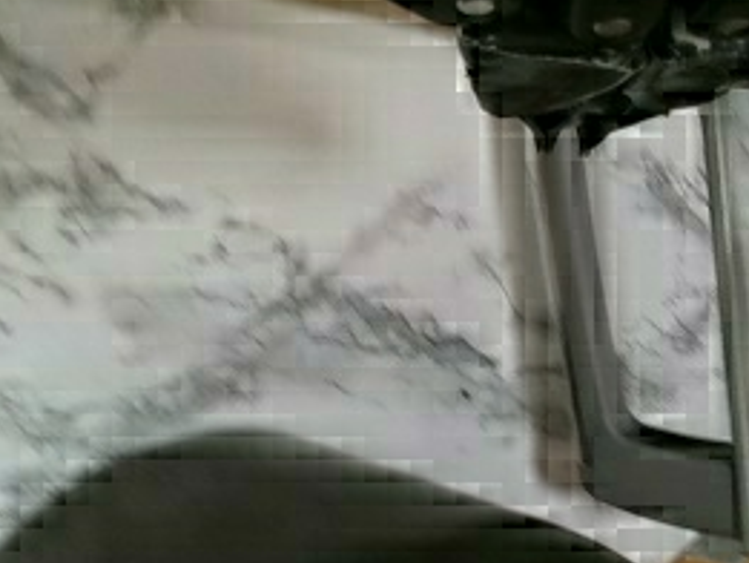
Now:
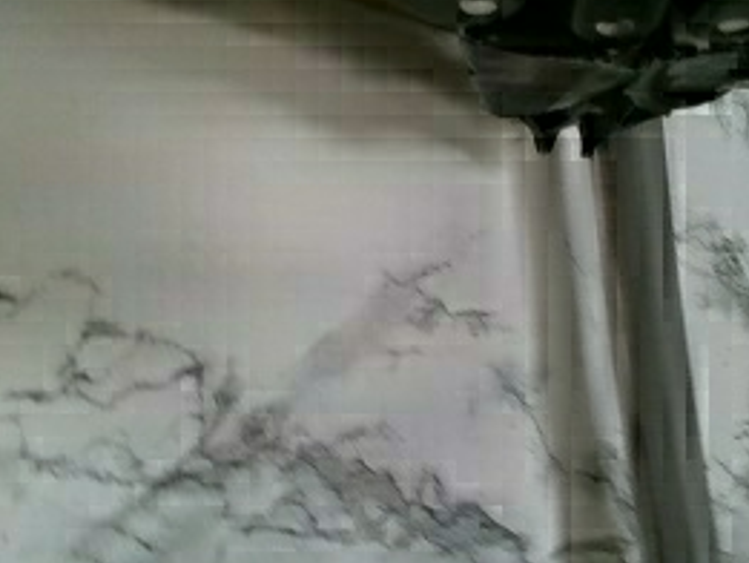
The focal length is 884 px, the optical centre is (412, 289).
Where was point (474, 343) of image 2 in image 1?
[459, 235]
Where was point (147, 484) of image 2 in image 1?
[260, 310]
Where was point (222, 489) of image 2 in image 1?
[300, 316]
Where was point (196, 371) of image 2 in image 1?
[283, 249]
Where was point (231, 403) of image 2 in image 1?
[303, 268]
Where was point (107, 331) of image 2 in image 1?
[234, 224]
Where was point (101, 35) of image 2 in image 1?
[225, 56]
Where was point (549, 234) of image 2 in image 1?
[513, 162]
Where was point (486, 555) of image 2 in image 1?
[467, 368]
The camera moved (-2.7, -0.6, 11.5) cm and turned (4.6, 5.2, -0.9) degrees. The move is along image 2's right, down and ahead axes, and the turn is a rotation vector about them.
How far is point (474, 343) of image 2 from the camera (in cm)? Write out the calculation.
Match in image 1: (459, 235)
Lens distortion: small
With the camera's turn undone = (459, 235) rotated by (-4.6, -5.2, 0.9) degrees = (379, 306)
Parallax in x = 379 − 474 = -95 px
Pixels from centre = 379 − 412 = -33 px
Depth = (focal length × move right − pixels from centre × move ahead) / parallax = (884 × (-2.7) − (-33) × 11.5) / (-95) = (-2386.8 − (-379.5)) / (-95) = -2007.3 / (-95) = 21.1 cm
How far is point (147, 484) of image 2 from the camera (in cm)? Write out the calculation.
Match in image 1: (260, 310)
Lens distortion: small
With the camera's turn undone = (260, 310) rotated by (-4.6, -5.2, 0.9) degrees = (174, 379)
Parallax in y = 379 − 484 = -105 px
Pixels from centre = 379 − 289 = 90 px
Depth = (focal length × move down − pixels from centre × move ahead) / parallax = (884 × (-0.6) − 90 × 11.5) / (-105) = (-530.4 − 1035) / (-105) = -1565.4 / (-105) = 14.9 cm
